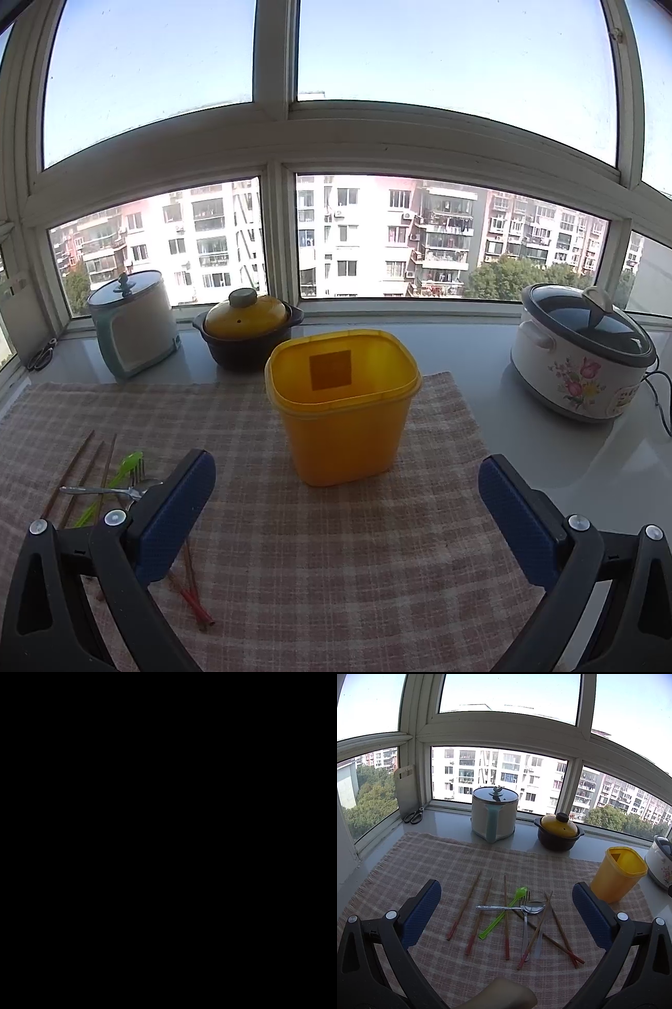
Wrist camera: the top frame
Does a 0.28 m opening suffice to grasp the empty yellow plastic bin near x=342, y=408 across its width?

Yep.

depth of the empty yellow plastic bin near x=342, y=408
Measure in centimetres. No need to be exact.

26

